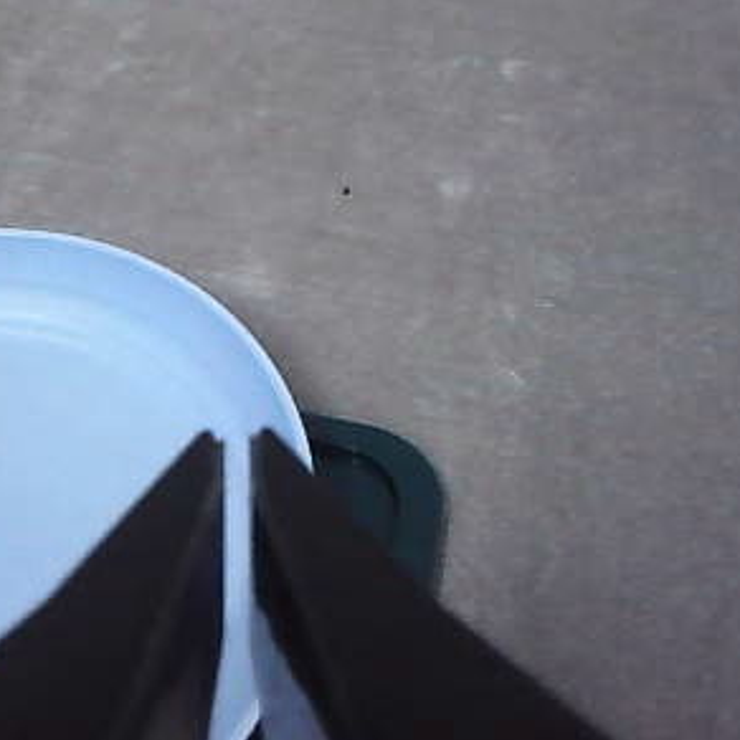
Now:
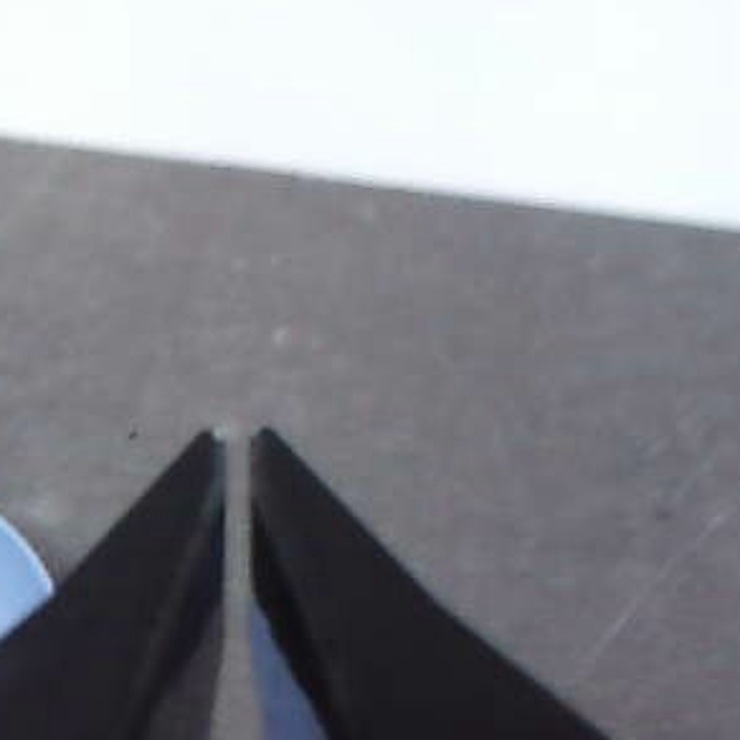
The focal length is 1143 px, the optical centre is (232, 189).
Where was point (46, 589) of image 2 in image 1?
[276, 387]
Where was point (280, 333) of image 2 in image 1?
[510, 64]
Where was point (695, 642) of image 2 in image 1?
out of view
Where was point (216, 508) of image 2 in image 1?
on the gripper
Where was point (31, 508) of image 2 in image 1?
[239, 277]
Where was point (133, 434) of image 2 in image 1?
[347, 189]
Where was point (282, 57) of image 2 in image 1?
out of view
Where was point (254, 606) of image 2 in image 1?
on the gripper
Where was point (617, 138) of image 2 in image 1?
out of view
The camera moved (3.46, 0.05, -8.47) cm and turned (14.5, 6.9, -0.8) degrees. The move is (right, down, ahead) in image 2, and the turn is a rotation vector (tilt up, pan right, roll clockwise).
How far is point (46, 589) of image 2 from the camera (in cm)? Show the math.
Match in image 1: (276, 387)
Lens distortion: small
Corrected for the turn = (276, 387) rotated by (-14.5, -6.9, 0.8) degrees = (130, 707)
Shift in y = 707 - 589 = 118 px
Pixels from centre = 707 - 189 = 518 px
Depth = (focal length * move down - pixels from centre * move ahead) / shift = (1143 * 0.05 - 518 * (-8.47)) / 118 = (57.15 - (-4387.46)) / 118 = 4444.61 / 118 = 37.7 cm
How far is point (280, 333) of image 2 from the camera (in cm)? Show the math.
Match in image 1: (510, 64)
Lens distortion: small
Corrected for the turn = (510, 64) rotated by (-14.5, -6.9, 0.8) degrees = (368, 358)
Shift in x = 368 - 280 = 88 px
Pixels from centre = 368 - 232 = 136 px
Depth = (focal length * move right - pixels from centre * move ahead) / shift = (1143 * 3.46 - 136 * (-8.47)) / 88 = (3954.78 - (-1151.92)) / 88 = 5106.7 / 88 = 58.0 cm
